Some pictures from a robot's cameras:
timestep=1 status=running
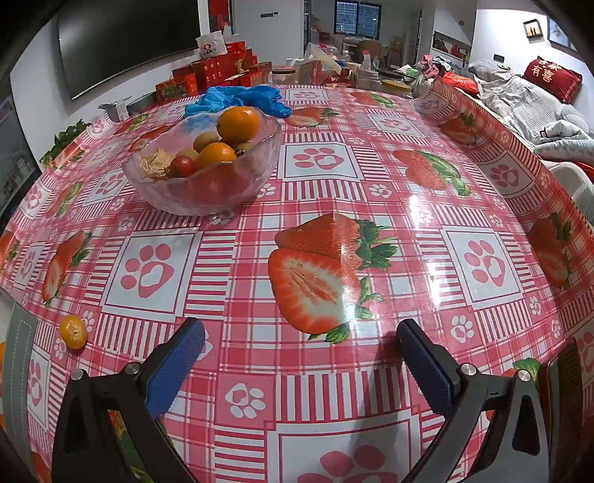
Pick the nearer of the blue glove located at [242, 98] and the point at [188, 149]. point at [188, 149]
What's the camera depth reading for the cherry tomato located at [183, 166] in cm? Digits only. 14.3
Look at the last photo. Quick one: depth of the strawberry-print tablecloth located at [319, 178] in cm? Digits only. 18.5
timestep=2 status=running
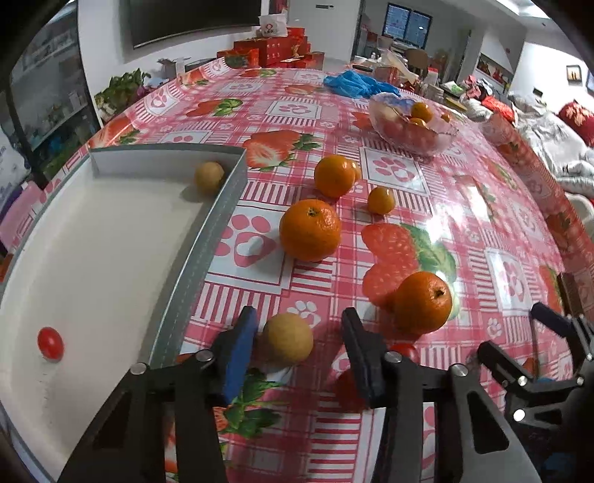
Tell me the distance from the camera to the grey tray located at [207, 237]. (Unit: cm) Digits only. 12.3
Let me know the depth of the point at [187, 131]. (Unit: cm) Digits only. 24.1
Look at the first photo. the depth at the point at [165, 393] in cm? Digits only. 6.2
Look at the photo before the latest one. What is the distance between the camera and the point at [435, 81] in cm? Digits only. 30.6
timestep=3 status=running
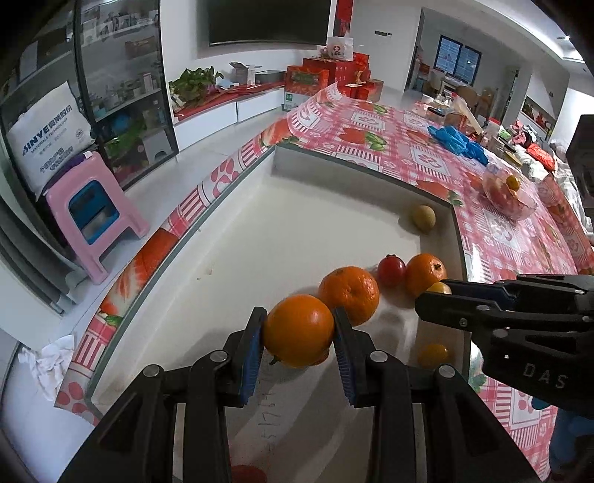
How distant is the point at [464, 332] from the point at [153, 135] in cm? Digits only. 149.6
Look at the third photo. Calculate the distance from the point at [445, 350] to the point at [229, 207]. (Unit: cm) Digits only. 20.2
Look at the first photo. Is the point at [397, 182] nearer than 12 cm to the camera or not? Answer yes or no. no
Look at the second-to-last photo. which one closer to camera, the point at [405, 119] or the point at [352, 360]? point at [352, 360]
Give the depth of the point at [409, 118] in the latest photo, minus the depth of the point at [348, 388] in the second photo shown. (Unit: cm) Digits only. 38.1
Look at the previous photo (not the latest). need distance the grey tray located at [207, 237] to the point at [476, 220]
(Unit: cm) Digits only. 25.3
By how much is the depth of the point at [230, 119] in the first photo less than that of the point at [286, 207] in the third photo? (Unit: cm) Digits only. 6.2
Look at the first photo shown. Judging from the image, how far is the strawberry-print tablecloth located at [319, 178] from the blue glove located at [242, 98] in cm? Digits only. 23.2
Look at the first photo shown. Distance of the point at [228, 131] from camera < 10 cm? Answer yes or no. no
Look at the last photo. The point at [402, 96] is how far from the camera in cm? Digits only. 321.5
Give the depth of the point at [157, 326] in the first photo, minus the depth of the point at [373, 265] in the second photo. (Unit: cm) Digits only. -4.0
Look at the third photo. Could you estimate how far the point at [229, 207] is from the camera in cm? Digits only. 18.8
